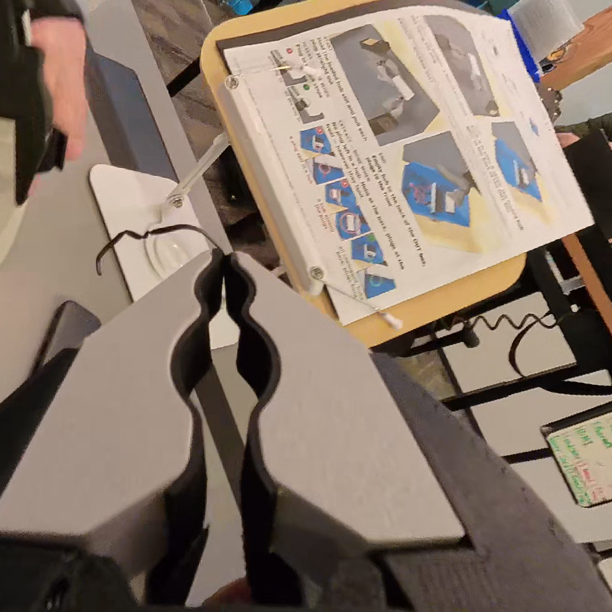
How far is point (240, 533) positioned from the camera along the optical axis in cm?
48.4

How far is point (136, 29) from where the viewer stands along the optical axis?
2.325 feet

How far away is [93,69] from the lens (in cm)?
57.6

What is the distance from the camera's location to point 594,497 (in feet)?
4.627

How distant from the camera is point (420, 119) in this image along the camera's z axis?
20.40 inches

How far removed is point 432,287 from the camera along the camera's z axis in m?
0.483

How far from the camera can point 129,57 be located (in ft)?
2.171

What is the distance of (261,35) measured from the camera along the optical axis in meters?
0.486
